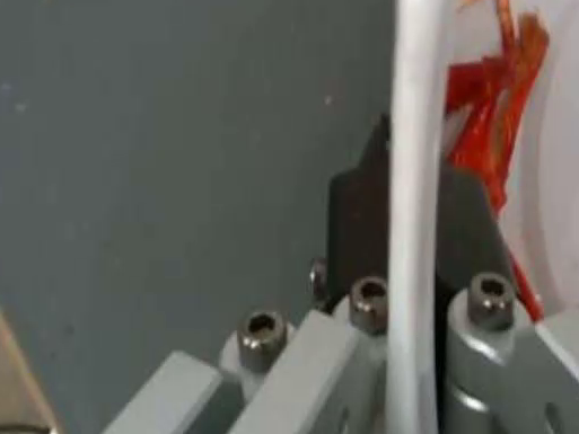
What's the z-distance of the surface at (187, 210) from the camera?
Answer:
~18.7 cm
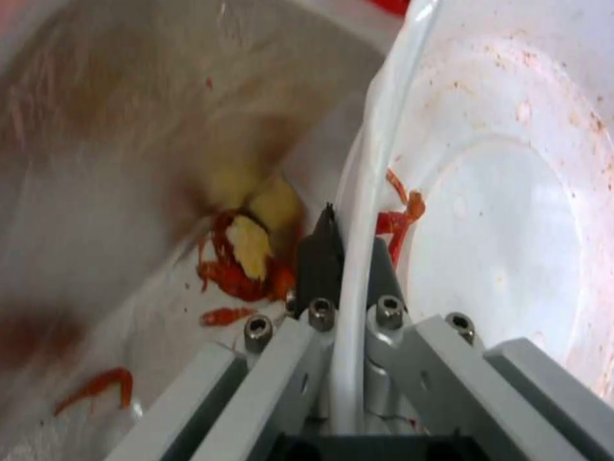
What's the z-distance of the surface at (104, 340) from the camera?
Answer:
~30.1 cm
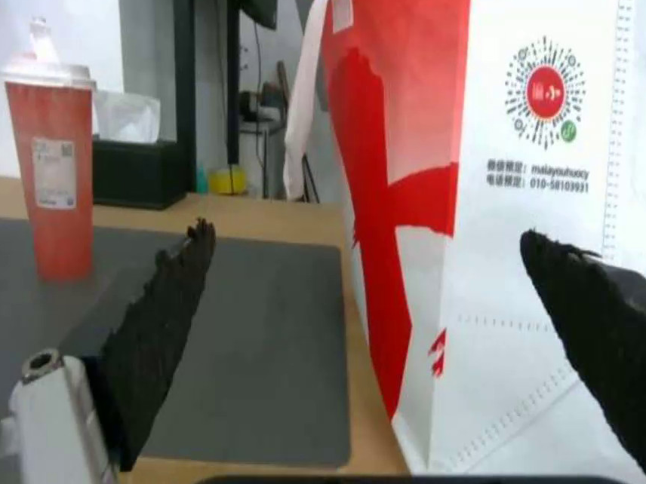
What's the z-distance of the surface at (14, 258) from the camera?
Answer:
~49.8 cm
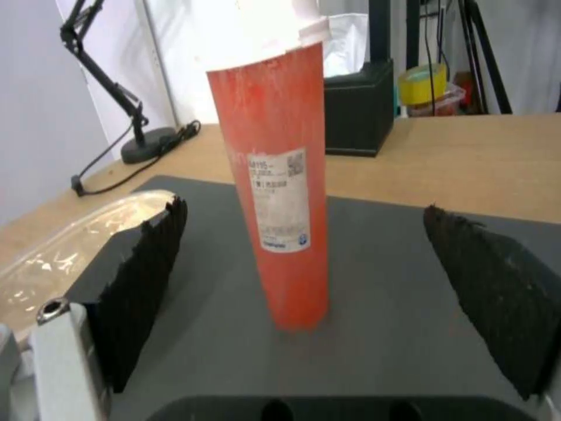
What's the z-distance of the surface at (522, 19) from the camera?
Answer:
~210.4 cm
